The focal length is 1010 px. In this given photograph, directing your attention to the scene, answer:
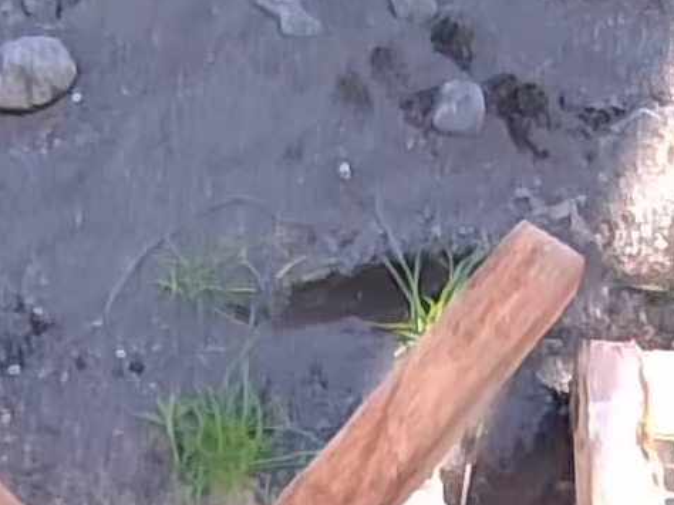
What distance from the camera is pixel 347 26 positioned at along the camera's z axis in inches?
45.35

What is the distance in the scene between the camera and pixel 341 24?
115.3cm

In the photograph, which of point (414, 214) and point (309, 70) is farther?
point (309, 70)

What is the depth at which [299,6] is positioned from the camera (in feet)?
3.79

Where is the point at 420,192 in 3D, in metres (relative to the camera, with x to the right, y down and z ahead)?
(0.081, -0.058, 0.986)

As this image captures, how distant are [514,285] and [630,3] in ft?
2.42

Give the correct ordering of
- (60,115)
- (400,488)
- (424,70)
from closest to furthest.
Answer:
(400,488) → (60,115) → (424,70)

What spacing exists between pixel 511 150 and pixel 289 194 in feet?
0.79

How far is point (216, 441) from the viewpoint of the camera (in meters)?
0.80

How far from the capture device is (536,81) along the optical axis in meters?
1.14

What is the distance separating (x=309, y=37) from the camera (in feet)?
3.71

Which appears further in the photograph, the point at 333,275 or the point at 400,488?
the point at 333,275

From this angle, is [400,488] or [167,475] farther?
[167,475]

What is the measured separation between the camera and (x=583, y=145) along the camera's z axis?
1.08 metres

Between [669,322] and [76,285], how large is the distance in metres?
0.54

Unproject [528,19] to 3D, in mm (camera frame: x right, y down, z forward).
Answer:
(227, -277, 1194)

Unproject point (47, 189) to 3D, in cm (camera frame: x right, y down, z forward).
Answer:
(-27.5, -6.0, 96.2)

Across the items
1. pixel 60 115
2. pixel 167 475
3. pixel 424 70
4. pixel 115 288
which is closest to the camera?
pixel 167 475

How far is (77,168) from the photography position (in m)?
0.98

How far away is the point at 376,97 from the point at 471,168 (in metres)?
0.13

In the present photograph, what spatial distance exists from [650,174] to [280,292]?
0.43m

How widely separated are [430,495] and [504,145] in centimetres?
39.8

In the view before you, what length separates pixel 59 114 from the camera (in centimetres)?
102.1
